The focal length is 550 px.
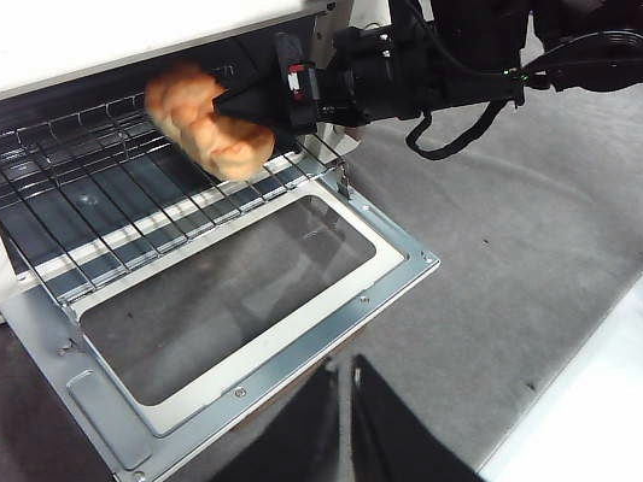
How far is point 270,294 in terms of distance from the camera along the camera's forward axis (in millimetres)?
463

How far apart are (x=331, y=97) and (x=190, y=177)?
0.178 m

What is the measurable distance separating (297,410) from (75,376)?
29.7 centimetres

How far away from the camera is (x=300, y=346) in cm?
38.9

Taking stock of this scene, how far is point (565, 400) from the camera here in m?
0.448

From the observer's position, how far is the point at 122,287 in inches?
16.46

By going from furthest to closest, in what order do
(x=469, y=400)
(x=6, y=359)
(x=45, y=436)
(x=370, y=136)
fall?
(x=370, y=136), (x=469, y=400), (x=6, y=359), (x=45, y=436)

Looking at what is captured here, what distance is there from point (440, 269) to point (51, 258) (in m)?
0.328

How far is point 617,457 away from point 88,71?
0.457 m

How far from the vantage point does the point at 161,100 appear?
412 mm

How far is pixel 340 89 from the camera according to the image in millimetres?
362

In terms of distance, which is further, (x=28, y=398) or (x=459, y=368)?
(x=459, y=368)

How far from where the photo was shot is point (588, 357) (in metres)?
0.480

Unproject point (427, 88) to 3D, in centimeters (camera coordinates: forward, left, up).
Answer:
(34.3, -6.7, 9.6)

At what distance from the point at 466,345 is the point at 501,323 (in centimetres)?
4.6

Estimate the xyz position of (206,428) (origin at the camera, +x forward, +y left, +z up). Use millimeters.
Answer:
(338, 70, -114)

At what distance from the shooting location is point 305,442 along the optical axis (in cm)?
8.3

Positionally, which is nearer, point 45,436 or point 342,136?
point 45,436

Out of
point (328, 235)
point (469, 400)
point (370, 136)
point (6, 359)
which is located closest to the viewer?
point (6, 359)

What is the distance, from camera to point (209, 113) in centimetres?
40.1

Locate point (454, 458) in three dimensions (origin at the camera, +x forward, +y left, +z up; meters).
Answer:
(0.078, -0.019, -0.031)

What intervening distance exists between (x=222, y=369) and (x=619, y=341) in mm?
366

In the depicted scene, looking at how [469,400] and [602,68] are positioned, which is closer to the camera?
[602,68]
